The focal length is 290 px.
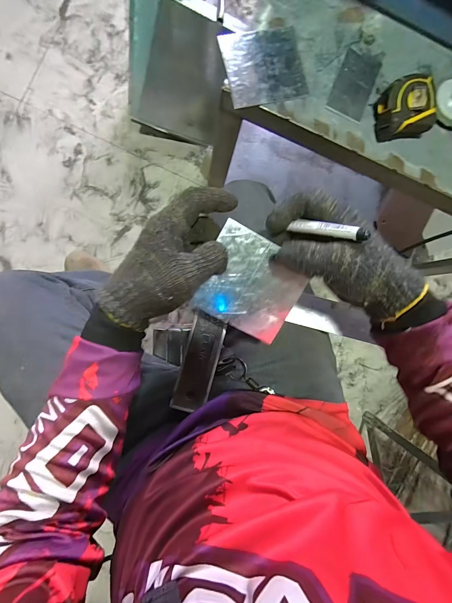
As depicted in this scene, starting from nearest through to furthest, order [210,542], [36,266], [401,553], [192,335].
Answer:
[401,553] → [210,542] → [192,335] → [36,266]

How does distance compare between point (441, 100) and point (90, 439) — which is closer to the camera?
point (90, 439)

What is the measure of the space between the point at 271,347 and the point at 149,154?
0.78 metres

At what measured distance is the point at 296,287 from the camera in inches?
12.64

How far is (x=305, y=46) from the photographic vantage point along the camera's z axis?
1.338 ft

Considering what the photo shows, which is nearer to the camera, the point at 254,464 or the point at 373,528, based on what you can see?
the point at 373,528

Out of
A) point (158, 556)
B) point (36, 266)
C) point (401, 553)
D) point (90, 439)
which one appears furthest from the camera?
point (36, 266)

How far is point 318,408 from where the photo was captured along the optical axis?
0.38m

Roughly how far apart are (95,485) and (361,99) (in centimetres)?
57.0

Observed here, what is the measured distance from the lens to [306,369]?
386mm

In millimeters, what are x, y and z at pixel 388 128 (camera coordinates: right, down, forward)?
(220, -233, 399)

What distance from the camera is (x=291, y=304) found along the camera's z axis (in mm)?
326

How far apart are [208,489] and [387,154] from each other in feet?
1.57

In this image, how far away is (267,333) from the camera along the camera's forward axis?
0.33 metres

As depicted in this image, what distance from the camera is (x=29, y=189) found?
2.778 ft

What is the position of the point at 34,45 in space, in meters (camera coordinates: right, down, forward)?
(-0.552, -0.737, 0.849)

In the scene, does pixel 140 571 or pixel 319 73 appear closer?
pixel 140 571

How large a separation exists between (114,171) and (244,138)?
0.40 meters

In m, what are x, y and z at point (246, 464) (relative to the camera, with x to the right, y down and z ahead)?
(0.018, 0.147, 0.266)

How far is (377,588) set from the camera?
0.529 ft

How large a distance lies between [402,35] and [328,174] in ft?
1.31

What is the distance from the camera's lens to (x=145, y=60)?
70.5cm

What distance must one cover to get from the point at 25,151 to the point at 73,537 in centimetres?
96.7
